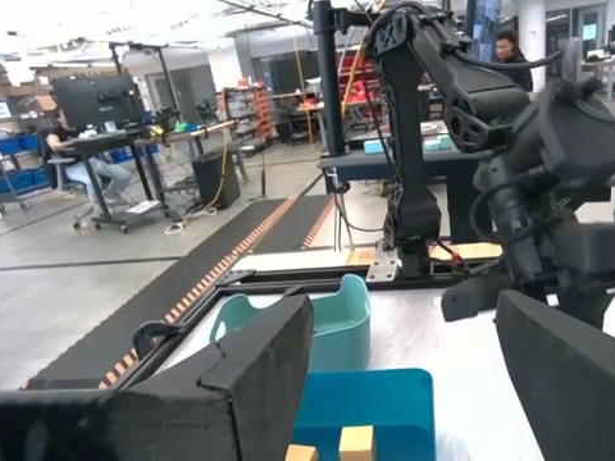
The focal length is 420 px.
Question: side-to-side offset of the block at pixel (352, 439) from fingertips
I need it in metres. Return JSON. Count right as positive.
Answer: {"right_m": -0.026}

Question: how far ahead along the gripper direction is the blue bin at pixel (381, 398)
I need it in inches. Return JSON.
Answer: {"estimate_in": 10.3}

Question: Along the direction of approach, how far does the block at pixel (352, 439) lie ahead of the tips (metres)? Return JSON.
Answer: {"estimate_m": 0.210}

